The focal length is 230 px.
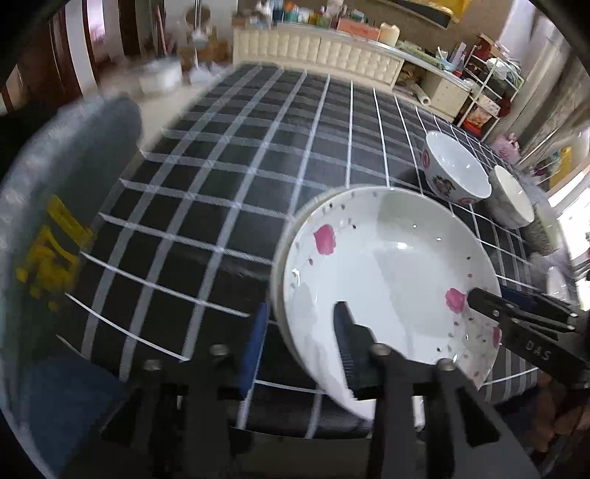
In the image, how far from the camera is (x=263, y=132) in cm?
25.8

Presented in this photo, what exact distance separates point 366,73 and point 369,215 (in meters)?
1.579

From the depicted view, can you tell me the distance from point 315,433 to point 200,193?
23.4 cm

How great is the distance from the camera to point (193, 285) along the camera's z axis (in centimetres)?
16.4

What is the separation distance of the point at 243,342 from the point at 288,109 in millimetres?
321

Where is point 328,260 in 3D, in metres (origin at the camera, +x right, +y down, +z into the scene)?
(0.022, 0.010, 0.162)

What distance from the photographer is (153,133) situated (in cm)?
83.0

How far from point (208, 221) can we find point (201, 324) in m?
0.091

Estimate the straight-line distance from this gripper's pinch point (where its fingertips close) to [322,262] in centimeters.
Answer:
4.1

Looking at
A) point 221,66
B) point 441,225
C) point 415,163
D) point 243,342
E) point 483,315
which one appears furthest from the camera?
point 221,66

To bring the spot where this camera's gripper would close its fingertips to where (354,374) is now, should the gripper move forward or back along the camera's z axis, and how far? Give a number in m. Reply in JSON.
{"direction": "back", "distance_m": 0.065}

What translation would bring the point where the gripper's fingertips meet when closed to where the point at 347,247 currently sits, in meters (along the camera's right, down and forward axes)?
(0.038, -0.035, 0.041)

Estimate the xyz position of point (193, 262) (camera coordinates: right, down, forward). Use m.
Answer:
(-0.087, 0.012, 0.172)

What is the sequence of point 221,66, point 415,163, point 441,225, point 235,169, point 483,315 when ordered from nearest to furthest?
point 483,315, point 441,225, point 235,169, point 415,163, point 221,66

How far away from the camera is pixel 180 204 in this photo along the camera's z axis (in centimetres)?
19.5

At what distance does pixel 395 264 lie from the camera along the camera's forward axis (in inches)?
6.99

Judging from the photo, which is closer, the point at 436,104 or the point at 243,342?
the point at 243,342

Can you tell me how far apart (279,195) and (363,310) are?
131 millimetres

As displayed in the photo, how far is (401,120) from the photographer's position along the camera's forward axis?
0.341 m

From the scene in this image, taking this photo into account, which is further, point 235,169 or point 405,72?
point 405,72

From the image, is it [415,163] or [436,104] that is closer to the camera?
[415,163]

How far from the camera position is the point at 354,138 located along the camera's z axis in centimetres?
28.0

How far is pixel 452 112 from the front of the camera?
123.0cm

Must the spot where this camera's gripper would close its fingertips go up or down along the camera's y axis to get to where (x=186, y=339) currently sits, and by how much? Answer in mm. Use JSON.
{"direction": "down", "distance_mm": 34}

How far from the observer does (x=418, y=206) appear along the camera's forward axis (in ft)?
0.558

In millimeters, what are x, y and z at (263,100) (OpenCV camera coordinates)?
(-55, -231, 297)

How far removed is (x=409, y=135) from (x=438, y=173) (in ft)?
0.504
